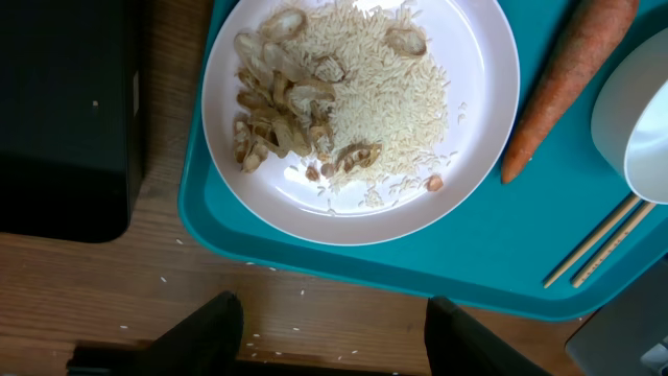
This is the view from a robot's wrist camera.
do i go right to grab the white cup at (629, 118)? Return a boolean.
True
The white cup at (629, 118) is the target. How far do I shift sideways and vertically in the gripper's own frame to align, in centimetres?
16.7 centimetres to the right, then 2.5 centimetres up.
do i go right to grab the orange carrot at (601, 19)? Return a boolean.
True
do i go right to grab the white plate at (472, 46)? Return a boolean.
True
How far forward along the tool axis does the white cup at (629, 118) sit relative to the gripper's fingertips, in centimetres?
About 11.7 centimetres.
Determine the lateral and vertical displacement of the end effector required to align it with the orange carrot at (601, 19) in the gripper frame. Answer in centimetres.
14.1 centimetres to the right, then 7.5 centimetres up.
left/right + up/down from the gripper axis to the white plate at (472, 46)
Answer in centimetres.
8.0 centimetres to the right, then 6.0 centimetres up.
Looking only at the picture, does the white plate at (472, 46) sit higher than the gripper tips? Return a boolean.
True.
